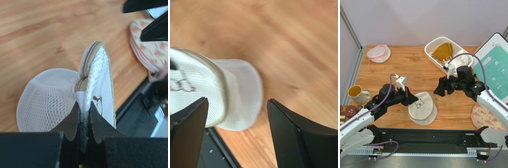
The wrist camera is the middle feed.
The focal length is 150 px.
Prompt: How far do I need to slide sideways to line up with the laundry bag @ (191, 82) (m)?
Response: Estimate: 0.065 m to the left.

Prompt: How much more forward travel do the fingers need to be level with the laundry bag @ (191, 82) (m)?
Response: About 0.057 m.

